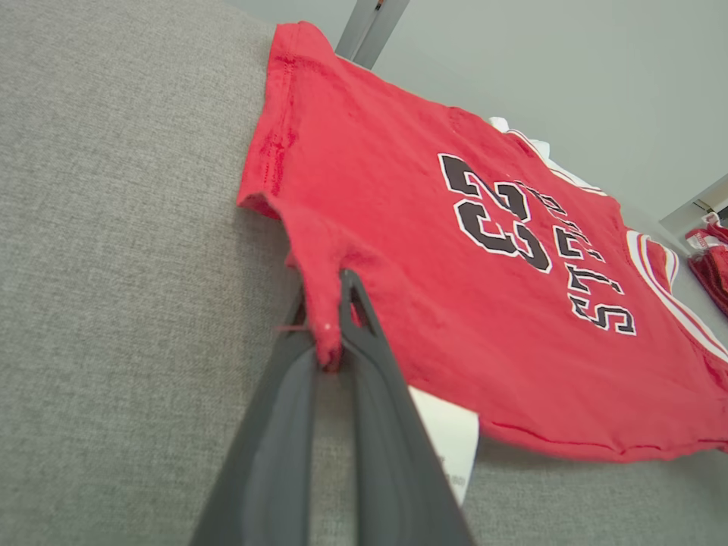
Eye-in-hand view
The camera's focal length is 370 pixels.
Is the spot at pixel 359,338 nearer than 16 centimeters to the camera or not? Write 1 for yes and 0 for no.
1
Is the spot at pixel 676,450 nearer than 40 centimeters to the camera or not? Write 1 for yes and 0 for no.
1
Is the spot at pixel 118,336 nearer than 5 centimeters to the camera or not? Write 1 for yes and 0 for no.
0
